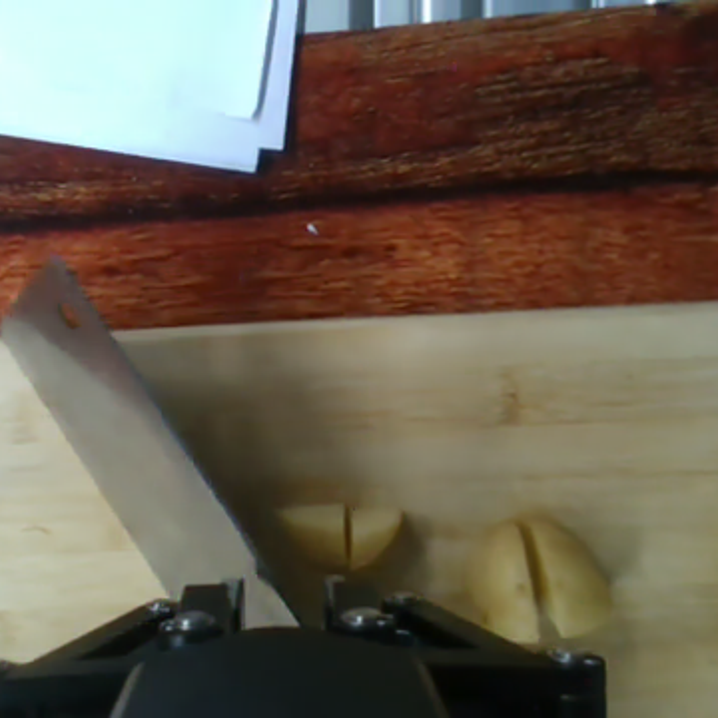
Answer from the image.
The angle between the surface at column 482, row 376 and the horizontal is 1 deg.
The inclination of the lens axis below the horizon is 85 deg.
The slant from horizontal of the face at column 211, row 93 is 2 deg.
